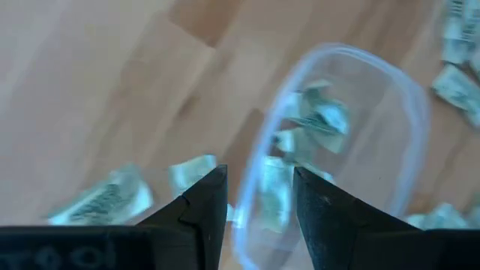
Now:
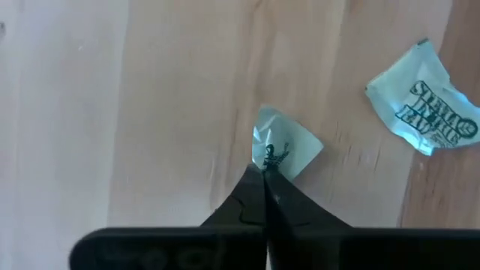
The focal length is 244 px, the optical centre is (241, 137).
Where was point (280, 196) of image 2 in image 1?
on the gripper
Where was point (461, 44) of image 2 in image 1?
[229, 163]
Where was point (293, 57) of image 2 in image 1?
[132, 138]
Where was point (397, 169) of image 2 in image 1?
hidden
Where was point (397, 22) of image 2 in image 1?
[198, 139]
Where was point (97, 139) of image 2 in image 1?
out of view
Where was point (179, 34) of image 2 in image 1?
[63, 99]
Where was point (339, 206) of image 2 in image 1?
hidden
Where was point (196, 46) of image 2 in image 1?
[72, 110]
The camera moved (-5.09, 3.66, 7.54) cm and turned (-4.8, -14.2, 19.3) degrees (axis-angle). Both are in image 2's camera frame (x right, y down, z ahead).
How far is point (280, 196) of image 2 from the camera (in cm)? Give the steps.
In image 1: it moves with the camera, so can't triangulate
Estimated depth ≈ 7.6 cm
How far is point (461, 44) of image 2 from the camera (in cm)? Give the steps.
In image 1: (229, 163)
Lens distortion: small
Corrected for the turn = (229, 163) rotated by (4.8, 14.2, -19.3) degrees = (295, 135)
Disparity in x = 295 − 461 = -166 px
Pixels from centre = 295 − 241 = 54 px
Depth = (focal length × move right − pixels from centre × move ahead) ÷ disparity = (244 × (-5.09) − 54 × 7.54) ÷ (-166) = (-1241.96 − 407.16) ÷ (-166) = -1649.12 ÷ (-166) = 9.9 cm
